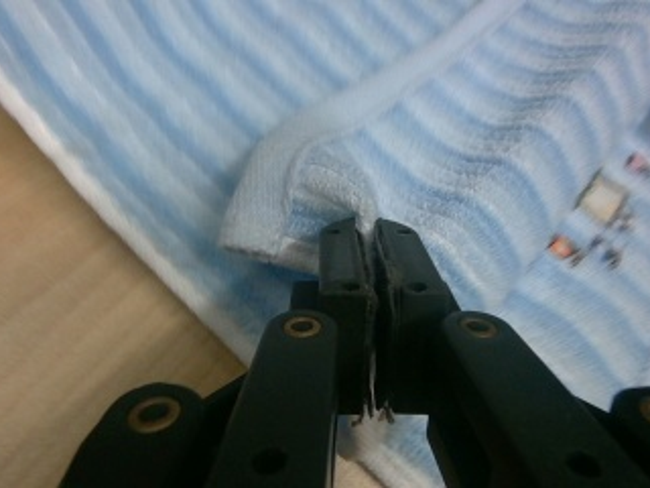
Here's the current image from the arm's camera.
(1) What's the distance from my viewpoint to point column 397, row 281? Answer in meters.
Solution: Approximately 0.085 m.
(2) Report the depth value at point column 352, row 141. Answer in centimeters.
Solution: Approximately 14.5 cm.
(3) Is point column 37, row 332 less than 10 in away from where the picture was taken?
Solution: Yes.
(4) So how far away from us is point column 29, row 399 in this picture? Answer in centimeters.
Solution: Approximately 10.2 cm.
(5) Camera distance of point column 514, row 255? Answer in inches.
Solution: Approximately 5.4 in.
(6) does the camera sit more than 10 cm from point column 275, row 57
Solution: Yes.
